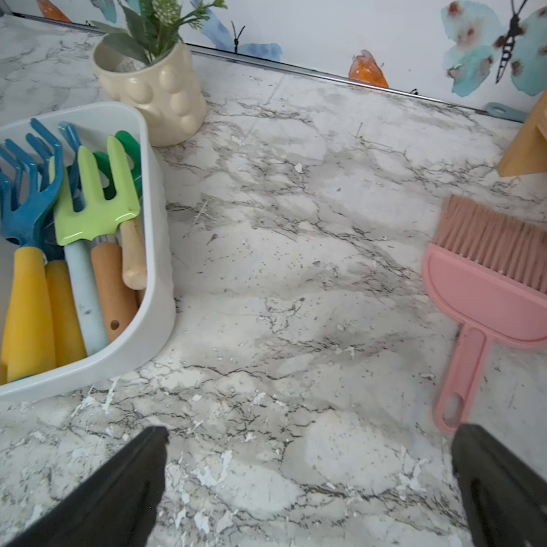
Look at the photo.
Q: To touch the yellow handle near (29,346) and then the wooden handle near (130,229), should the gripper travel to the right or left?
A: right
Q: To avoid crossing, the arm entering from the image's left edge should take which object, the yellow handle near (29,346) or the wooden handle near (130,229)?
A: the yellow handle
